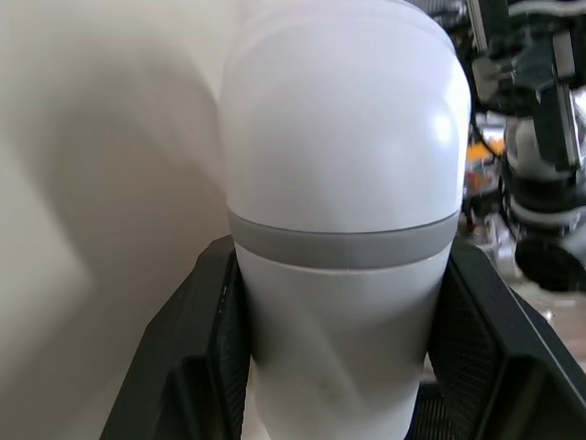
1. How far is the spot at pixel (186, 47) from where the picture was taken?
Approx. 4.5 in.
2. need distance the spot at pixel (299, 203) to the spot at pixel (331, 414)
Approx. 1.8 in.
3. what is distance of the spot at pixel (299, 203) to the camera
Approx. 2.4 in.
